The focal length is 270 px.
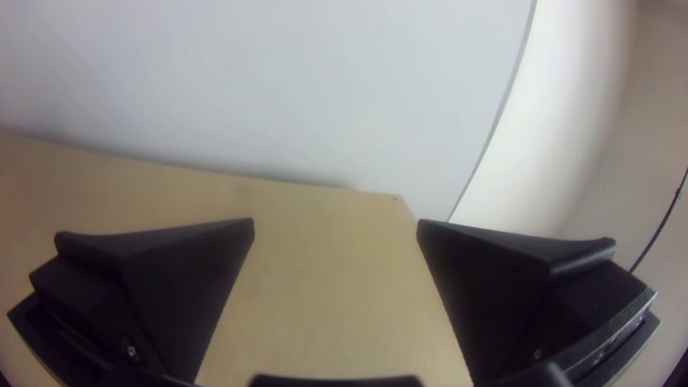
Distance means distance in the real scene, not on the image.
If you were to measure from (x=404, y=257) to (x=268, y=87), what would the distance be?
15.39 inches

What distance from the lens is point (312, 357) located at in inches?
9.37

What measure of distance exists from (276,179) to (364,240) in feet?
0.927

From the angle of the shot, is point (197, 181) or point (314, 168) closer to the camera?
point (197, 181)

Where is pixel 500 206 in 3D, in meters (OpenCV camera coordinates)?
(0.573, 0.065, 0.861)

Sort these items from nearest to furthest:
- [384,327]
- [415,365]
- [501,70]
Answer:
[415,365], [384,327], [501,70]

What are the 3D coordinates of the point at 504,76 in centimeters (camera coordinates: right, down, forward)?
(42.7, -29.0, 55.5)

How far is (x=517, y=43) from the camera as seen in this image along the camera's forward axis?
1.657ft

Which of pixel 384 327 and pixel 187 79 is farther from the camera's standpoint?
pixel 187 79

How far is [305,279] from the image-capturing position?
0.322m

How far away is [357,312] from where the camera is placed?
0.301 meters

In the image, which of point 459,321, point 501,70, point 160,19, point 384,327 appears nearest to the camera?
point 459,321

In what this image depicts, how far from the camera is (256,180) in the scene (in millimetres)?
459

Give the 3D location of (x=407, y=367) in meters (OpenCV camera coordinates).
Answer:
(0.072, 0.199, 0.248)

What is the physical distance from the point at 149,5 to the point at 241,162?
39.9 centimetres

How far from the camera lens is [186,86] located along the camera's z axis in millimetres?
425

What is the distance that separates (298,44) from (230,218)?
0.330m

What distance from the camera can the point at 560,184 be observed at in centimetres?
91.7

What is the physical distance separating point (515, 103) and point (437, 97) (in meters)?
0.284

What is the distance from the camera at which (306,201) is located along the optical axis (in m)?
0.453

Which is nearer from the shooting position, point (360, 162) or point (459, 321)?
point (459, 321)

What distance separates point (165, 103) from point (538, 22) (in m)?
0.961

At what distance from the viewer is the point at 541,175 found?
0.835 m
